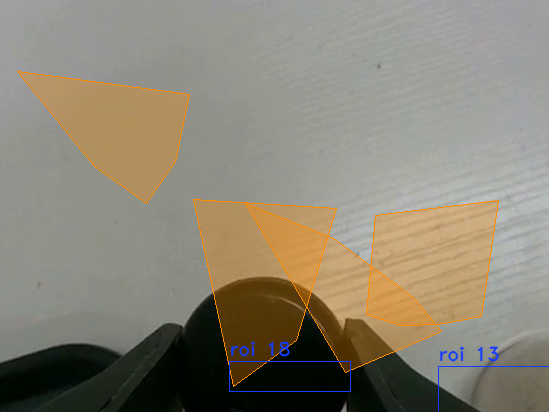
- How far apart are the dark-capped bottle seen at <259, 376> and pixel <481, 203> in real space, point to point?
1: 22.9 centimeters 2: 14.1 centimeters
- 2: 14.1 centimeters
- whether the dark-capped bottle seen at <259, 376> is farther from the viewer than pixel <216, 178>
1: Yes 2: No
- 2: No
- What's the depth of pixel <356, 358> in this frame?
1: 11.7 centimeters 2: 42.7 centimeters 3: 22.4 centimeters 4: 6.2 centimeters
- 1: 11.7 centimeters
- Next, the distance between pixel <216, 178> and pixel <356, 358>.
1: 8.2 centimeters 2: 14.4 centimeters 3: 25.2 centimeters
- 2: 14.4 centimeters
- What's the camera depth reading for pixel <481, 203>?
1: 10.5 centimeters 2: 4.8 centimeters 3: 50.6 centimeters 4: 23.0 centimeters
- 4: 23.0 centimeters
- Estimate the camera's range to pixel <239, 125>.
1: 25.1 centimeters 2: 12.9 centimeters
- 1: 25.1 centimeters
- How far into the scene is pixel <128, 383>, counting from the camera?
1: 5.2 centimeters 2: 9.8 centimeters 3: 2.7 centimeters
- 2: 9.8 centimeters
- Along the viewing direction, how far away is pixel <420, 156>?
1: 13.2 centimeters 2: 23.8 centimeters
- 2: 23.8 centimeters
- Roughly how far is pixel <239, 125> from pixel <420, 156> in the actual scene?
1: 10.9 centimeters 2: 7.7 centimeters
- 2: 7.7 centimeters
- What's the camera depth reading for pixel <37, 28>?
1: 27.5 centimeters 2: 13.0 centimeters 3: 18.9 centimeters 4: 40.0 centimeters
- 1: 27.5 centimeters
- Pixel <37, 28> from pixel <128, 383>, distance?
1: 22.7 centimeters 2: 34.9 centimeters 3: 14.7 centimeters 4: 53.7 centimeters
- 1: 22.7 centimeters
